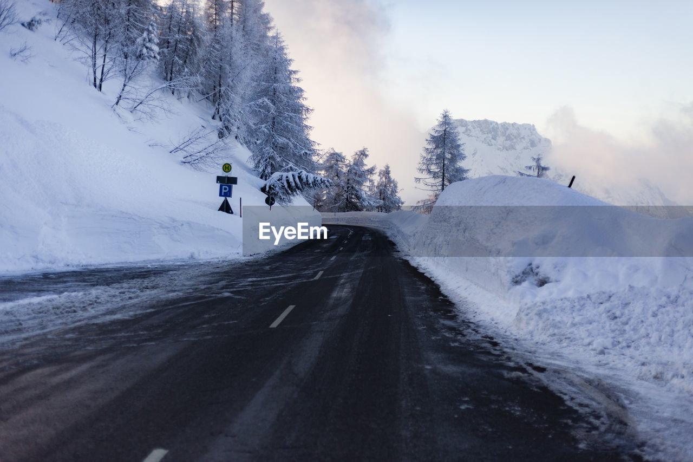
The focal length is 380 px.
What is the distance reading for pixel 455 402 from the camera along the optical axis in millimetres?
3709

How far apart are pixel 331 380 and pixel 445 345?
204 cm

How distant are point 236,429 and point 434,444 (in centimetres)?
162

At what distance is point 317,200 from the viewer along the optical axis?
79125 millimetres

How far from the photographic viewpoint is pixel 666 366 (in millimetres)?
4449

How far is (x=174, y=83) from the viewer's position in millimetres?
31016

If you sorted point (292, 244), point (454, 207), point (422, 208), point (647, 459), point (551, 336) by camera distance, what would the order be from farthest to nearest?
point (422, 208) → point (292, 244) → point (454, 207) → point (551, 336) → point (647, 459)

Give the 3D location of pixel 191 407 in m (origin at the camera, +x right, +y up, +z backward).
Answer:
(-1.44, -1.63, -3.50)

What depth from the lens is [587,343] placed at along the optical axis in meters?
5.34

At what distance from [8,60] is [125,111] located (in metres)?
6.73

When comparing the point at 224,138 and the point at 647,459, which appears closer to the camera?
the point at 647,459

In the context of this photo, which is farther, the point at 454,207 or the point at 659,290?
the point at 454,207

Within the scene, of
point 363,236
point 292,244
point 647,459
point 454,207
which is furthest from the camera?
point 363,236

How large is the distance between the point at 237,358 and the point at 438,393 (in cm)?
247

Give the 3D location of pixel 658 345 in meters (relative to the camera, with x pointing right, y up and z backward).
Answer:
(4.08, -1.50, -4.93)

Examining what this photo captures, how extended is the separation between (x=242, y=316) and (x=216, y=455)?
4.10 meters

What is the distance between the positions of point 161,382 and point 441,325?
4374 mm

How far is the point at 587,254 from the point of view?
7.47m

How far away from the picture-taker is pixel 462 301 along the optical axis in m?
8.42

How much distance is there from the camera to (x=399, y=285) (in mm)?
10094

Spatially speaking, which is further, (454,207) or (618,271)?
(454,207)

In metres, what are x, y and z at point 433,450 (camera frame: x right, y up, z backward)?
(0.68, -1.70, -2.91)

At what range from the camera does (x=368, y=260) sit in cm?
1530
